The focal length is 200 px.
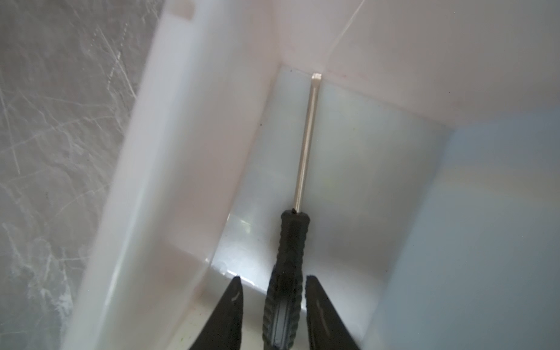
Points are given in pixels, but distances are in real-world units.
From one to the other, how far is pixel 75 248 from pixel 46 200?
3.7cm

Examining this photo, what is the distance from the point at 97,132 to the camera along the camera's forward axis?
133 millimetres

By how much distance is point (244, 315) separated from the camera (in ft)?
0.425

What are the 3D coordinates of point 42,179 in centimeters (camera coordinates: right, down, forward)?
(-16.6, 0.3, 13.9)

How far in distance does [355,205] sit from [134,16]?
0.177 metres

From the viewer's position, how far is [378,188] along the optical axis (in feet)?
0.384

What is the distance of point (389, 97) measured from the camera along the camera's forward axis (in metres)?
0.107

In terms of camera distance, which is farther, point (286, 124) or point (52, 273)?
point (52, 273)

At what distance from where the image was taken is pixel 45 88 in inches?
5.34

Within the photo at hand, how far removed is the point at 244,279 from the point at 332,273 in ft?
0.180

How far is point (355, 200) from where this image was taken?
119mm

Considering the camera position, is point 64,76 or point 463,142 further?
point 64,76

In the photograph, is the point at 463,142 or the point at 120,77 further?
the point at 120,77

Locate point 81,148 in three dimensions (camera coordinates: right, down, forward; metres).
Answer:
(-0.134, -0.017, 0.135)

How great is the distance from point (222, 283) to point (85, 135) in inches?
5.11

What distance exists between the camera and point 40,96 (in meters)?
0.136

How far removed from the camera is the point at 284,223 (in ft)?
0.364

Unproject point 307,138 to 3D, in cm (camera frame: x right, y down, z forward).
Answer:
(1.6, -2.0, 11.9)

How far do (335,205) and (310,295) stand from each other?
5.1 centimetres

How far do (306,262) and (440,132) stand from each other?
0.329 ft

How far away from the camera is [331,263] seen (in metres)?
0.123
